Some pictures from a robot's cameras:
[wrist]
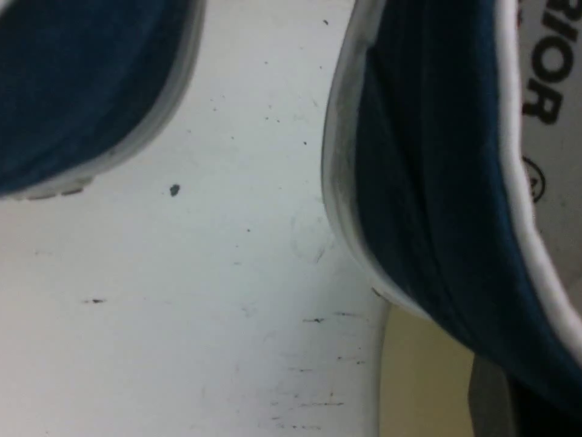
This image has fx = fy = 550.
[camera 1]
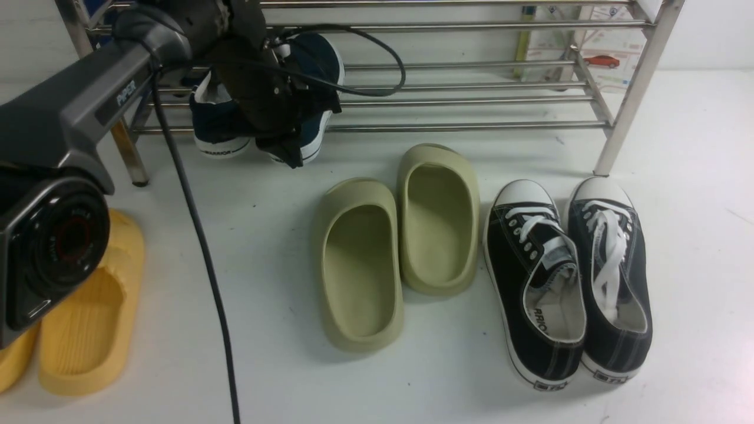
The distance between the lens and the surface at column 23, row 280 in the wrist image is 18 cm.
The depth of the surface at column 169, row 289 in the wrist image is 19 cm.
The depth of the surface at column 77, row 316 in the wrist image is 19 cm.
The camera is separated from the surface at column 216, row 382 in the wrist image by 20 cm.
